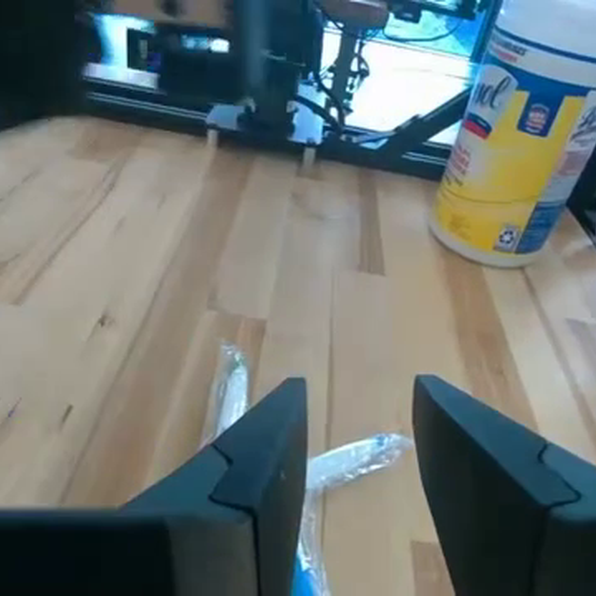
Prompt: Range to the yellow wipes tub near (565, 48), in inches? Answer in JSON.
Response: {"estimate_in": 14}

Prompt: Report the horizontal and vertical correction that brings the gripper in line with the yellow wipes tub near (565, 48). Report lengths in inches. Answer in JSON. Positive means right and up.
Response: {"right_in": 6, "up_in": 4}

